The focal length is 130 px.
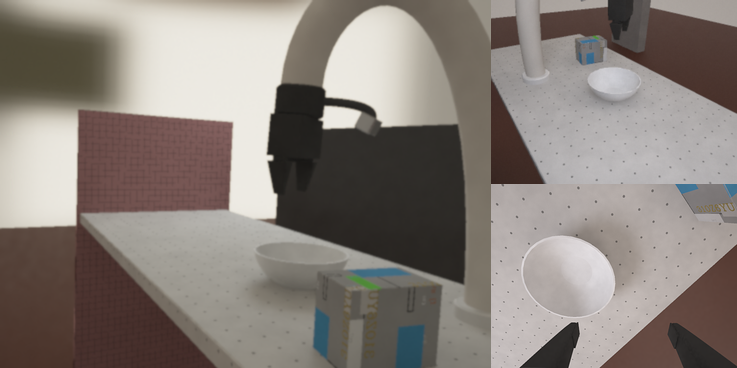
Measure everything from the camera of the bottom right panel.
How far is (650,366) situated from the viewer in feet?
5.098

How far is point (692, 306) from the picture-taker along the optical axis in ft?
3.829

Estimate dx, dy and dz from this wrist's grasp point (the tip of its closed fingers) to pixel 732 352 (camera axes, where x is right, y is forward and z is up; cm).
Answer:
(132.0, 131.8, -80.6)

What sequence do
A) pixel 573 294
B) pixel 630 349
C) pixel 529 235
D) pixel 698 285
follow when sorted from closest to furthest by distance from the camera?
pixel 529 235, pixel 573 294, pixel 698 285, pixel 630 349

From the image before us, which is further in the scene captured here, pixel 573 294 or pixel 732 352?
pixel 732 352

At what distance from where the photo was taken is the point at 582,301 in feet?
0.922

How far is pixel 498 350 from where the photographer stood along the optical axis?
385 mm

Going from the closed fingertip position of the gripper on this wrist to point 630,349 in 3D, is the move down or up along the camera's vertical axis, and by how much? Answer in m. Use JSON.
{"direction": "down", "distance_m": 0.761}

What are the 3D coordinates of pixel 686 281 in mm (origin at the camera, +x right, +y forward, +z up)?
(162, 289, -13)

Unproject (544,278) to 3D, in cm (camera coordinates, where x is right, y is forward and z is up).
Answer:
(-14.0, 25.9, -0.6)

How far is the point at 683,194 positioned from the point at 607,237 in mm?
145

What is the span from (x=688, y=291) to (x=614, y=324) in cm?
98.3

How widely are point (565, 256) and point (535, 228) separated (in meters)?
0.072

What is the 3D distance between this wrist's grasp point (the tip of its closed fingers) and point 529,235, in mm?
243

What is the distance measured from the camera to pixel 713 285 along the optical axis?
107.5 cm

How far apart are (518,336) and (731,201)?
1.705ft

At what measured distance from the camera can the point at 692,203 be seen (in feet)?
0.690

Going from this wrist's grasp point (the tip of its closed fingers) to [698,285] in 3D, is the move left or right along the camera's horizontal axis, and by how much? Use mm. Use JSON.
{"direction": "right", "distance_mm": 695}

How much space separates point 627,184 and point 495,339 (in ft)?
1.680

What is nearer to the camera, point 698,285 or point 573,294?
point 573,294

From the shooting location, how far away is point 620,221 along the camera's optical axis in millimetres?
234

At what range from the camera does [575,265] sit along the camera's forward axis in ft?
0.873

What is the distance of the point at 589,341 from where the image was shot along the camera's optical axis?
37.0 centimetres

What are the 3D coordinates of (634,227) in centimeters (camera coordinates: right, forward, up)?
(3.9, 23.9, 9.1)

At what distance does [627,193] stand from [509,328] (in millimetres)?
433

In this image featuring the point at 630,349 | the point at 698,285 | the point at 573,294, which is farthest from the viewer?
the point at 630,349
